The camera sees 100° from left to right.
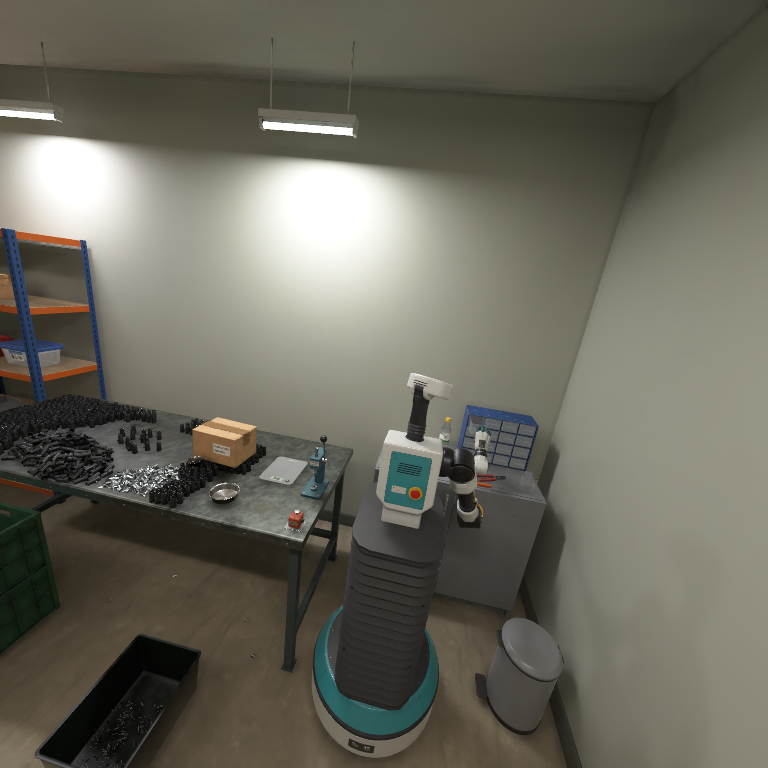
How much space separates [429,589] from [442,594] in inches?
42.56

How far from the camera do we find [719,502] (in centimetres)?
88.2

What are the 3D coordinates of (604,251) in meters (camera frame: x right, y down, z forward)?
(1.173, -0.705, 1.711)

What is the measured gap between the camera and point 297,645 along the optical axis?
1.612 metres

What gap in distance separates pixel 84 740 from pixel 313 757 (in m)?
0.846

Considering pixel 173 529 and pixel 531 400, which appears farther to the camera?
pixel 173 529

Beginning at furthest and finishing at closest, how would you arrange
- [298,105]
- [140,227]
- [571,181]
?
[140,227] → [298,105] → [571,181]

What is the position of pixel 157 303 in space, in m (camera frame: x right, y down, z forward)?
(-1.562, -0.555, 2.217)

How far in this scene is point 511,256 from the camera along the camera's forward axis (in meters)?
1.788

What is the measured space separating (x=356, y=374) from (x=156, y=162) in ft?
5.822

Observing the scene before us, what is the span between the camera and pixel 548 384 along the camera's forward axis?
1.940 metres

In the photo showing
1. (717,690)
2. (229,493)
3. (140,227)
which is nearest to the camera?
(717,690)

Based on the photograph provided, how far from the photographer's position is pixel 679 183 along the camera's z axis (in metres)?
1.259

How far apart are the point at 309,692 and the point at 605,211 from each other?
8.919 feet

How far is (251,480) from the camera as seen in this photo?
5.054 ft

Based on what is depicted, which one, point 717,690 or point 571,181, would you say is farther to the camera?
point 571,181

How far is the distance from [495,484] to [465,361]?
73.2 cm

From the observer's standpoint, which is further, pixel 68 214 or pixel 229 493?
pixel 68 214

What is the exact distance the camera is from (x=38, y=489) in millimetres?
2280

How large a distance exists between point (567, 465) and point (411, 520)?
110.0 cm

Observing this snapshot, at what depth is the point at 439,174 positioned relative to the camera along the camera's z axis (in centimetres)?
173.8

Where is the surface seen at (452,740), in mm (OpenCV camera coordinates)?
(286, 1490, 1343)

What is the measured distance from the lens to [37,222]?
7.217ft
